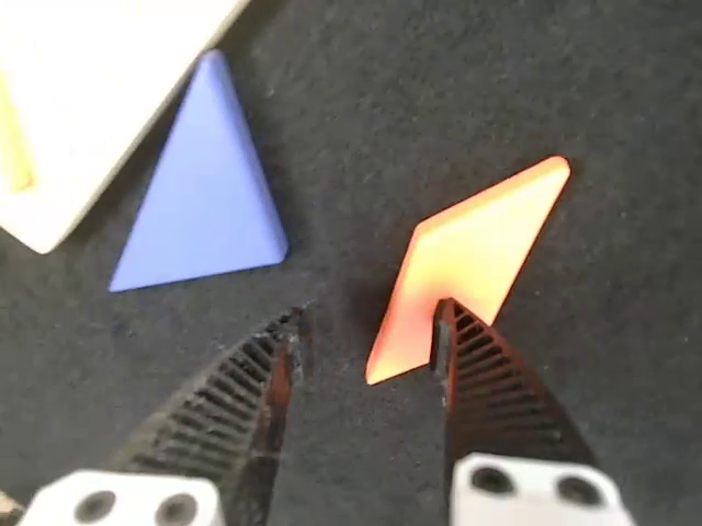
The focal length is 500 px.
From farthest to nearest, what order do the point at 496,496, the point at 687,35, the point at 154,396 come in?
the point at 154,396, the point at 687,35, the point at 496,496

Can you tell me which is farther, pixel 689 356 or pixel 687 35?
pixel 689 356

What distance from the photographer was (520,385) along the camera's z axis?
0.10 m

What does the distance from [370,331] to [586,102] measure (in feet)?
0.25

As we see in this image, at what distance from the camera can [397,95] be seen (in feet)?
0.35

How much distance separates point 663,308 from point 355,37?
0.10 meters

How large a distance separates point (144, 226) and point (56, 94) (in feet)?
0.11

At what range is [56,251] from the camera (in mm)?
132

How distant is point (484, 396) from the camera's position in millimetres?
95

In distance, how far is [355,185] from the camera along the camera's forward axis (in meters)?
0.12

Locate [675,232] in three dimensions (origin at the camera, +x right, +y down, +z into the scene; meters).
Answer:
(0.076, -0.005, 0.115)

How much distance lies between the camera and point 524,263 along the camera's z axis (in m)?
0.12

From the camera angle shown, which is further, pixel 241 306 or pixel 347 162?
pixel 241 306

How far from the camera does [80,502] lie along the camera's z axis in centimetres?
7.3

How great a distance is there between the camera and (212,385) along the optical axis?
100 mm

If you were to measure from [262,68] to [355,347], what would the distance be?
0.08m

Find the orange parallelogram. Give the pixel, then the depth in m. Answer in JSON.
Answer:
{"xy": [473, 256], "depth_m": 0.117}

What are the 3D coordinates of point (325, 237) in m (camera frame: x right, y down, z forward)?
(-0.005, -0.004, 0.123)
